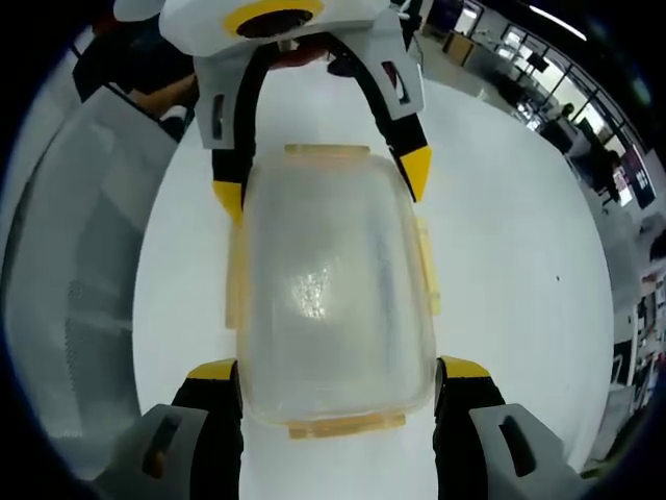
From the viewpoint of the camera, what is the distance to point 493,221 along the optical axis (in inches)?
9.30

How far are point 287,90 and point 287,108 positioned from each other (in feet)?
0.213

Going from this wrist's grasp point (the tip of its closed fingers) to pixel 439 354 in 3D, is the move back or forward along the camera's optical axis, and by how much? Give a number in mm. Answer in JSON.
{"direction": "forward", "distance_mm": 45}

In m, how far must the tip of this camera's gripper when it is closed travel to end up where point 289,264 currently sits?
0.078

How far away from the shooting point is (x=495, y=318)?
19.2cm

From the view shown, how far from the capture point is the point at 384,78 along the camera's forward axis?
0.274 ft

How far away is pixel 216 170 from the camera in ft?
0.394

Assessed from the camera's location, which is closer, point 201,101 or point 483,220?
point 201,101

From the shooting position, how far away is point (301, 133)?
243mm

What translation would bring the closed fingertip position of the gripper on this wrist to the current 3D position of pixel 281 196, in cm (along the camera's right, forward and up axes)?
(-5.7, 4.8, 10.5)

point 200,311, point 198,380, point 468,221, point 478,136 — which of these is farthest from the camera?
point 478,136

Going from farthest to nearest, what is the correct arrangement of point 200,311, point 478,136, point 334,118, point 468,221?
point 478,136
point 334,118
point 468,221
point 200,311

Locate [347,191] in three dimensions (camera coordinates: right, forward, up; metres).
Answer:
(0.010, 0.184, 0.055)

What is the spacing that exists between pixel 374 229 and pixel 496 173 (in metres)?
0.278

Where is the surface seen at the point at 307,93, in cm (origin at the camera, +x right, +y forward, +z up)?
(-4.5, 28.1, 25.9)

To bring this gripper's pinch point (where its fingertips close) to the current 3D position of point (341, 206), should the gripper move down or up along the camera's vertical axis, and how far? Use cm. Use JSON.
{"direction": "up", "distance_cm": 9.6}

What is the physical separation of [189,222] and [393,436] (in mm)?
286

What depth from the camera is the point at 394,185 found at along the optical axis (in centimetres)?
18.3

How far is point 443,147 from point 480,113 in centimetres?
26.7

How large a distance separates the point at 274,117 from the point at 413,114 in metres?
0.229

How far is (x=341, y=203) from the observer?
0.597 ft

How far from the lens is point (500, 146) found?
31.3cm

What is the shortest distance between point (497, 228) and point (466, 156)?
12.4cm

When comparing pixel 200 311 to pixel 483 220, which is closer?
pixel 200 311

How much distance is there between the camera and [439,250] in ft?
0.684

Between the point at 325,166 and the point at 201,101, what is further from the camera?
the point at 325,166

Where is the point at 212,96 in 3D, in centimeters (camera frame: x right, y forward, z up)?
(-7.0, 8.6, 9.1)
